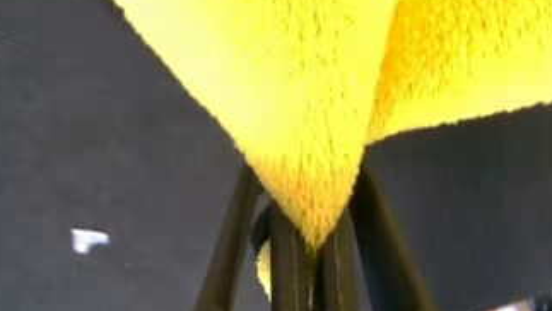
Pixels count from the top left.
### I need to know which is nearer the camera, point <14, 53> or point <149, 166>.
point <14, 53>

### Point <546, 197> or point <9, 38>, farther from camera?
point <546, 197>

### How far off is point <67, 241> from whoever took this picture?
216 mm

